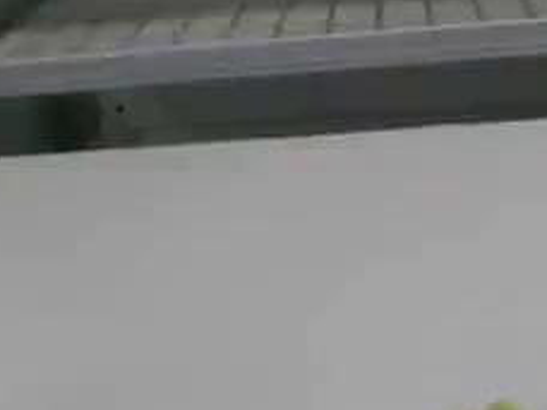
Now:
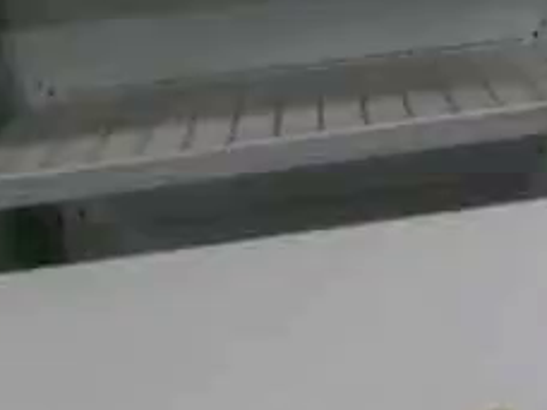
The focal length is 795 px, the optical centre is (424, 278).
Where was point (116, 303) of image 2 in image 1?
[104, 207]
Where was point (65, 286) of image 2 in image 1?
[50, 183]
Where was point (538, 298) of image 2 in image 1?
out of view
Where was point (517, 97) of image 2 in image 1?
out of view
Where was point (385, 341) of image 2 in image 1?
[432, 282]
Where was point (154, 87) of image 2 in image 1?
out of view
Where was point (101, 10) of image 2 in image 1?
out of view
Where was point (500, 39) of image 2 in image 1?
out of view
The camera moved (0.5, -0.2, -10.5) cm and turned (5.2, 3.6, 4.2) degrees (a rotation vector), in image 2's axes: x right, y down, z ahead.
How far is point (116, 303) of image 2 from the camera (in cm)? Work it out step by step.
In image 1: (104, 207)
Lens distortion: small
Without the rotation = (104, 207) rotated by (-5.2, -3.6, -4.2) degrees = (44, 304)
Disparity in x = 44 - 116 = -72 px
Pixels from centre = 44 - 424 = -380 px
Depth = (focal length · move right - pixels from centre · move ahead) / disparity = (795 · 0.5 - (-380) · (-10.5)) / (-72) = (397.5 - 3990) / (-72) = -3592.5 / (-72) = 49.9 cm
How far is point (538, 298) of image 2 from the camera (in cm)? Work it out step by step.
In image 1: out of view, so can't triangulate
Depth by eye ≈ 44.9 cm
